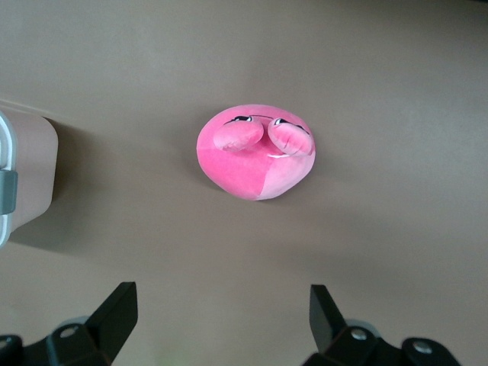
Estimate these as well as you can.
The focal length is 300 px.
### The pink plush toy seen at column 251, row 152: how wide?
0.16 m.

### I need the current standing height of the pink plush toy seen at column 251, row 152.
0.19 m.

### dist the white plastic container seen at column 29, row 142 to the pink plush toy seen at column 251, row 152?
0.34 m.

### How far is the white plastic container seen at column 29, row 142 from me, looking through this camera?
0.44 m.

